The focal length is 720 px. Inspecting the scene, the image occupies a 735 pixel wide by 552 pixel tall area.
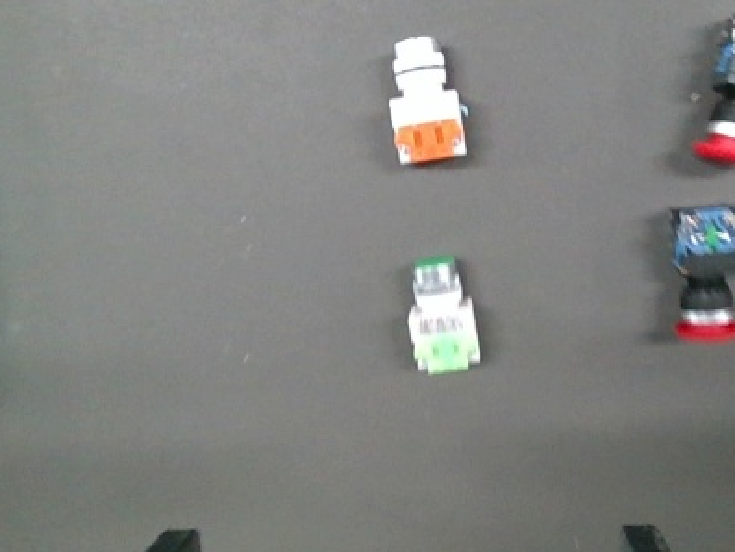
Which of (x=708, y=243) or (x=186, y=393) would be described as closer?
(x=708, y=243)

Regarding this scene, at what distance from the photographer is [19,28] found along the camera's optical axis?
1.439 ft

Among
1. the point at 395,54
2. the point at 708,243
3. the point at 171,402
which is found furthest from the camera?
the point at 171,402

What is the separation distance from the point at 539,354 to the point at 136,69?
28.9cm

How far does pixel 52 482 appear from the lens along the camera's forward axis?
49.7 centimetres

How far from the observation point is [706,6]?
14.92 inches

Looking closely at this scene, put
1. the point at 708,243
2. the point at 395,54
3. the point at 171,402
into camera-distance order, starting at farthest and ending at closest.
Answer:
1. the point at 171,402
2. the point at 395,54
3. the point at 708,243

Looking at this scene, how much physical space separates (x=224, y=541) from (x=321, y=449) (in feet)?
0.32

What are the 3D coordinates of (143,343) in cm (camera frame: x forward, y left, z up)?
(46.8, 13.8, -4.3)

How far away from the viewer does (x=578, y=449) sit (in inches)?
17.31

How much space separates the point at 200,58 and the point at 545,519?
1.156 feet

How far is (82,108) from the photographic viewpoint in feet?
1.45

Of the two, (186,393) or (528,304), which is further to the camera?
(186,393)

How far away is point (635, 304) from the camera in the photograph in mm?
417

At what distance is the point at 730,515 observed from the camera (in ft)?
1.42

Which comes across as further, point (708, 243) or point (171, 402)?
point (171, 402)

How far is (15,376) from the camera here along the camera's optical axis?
1.587ft

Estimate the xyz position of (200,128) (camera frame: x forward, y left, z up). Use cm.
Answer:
(43.5, 9.5, 8.5)

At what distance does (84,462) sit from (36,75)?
24.2 cm

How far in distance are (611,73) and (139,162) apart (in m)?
0.28

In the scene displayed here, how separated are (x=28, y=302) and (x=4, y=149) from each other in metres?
0.09

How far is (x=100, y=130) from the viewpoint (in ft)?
1.46

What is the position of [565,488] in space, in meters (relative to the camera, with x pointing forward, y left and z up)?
(0.446, -0.128, -0.137)
